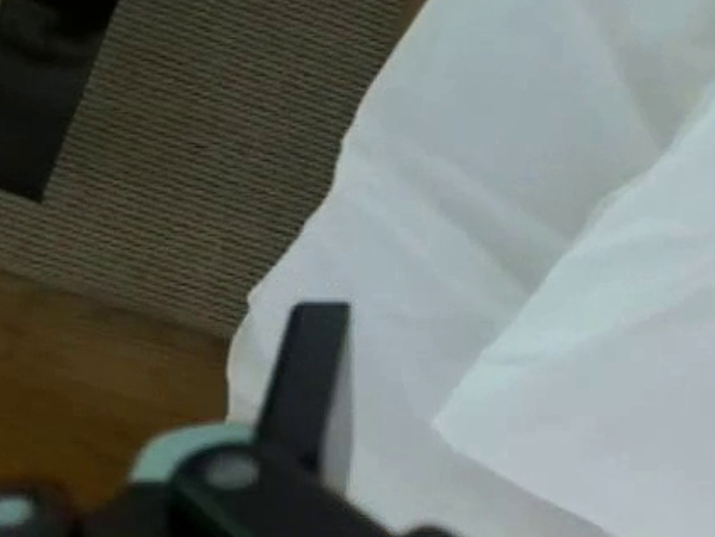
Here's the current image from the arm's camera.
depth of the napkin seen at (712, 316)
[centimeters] It's roughly 23.3 cm from the lens.
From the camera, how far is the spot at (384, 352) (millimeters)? Its depth is about 239 mm.
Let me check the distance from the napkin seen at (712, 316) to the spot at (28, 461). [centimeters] About 85.7 cm, straight-line.
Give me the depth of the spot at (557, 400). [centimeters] Looks like 22.9 cm.
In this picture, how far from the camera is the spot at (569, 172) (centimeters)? The camera is 24.1 cm from the spot at (569, 172).
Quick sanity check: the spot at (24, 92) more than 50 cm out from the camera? Yes
